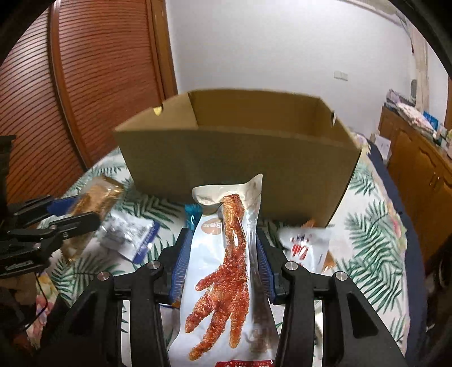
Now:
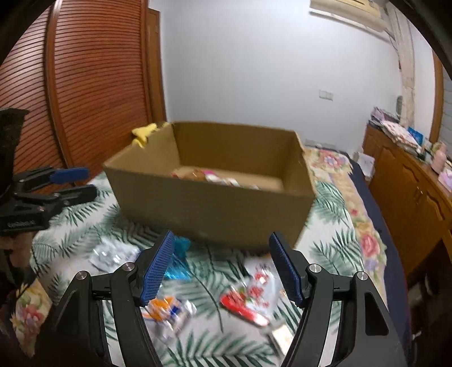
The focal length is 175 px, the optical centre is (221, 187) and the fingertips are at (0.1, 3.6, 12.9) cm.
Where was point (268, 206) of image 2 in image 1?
[307, 159]
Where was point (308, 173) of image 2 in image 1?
[343, 129]
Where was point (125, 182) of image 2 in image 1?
[139, 145]
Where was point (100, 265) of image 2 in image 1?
[108, 243]
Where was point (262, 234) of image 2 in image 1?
[298, 199]
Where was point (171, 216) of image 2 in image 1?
[192, 181]
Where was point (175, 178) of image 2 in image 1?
[195, 130]
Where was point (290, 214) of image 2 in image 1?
[331, 171]
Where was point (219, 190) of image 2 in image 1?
[246, 141]
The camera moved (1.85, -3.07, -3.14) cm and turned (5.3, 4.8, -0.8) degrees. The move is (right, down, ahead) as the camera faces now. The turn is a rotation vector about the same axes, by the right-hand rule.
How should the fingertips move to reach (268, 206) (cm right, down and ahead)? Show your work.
Same point in image 1: (307, 159)
Lens distortion: too large to triangulate
Depth ≈ 18.5 cm
Right of the camera = (x − centre x) × depth ÷ focal length = (268 − 221) × 18.5 ÷ 175 = 5.0 cm
Down from the camera = (y − centre y) × depth ÷ focal length = (206 − 187) × 18.5 ÷ 175 = 2.0 cm
From the fingertips = (right, down, depth) − fingertips = (5.0, 2.0, 18.5) − (0.1, 3.6, 12.9) = (4.9, -1.6, 5.6) cm
Between the fingers? no
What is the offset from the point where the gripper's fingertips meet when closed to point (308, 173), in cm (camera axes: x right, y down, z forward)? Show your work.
Same point in image 1: (343, 129)
Lens distortion: too large to triangulate
Depth ≈ 20.4 cm
Right of the camera ≈ 11.1 cm
Down from the camera ≈ -1.8 cm
From the fingertips = (right, down, depth) − fingertips = (11.1, -1.8, 20.4) − (0.1, 3.6, 12.9) = (11.0, -5.4, 7.5) cm
Between the fingers? no
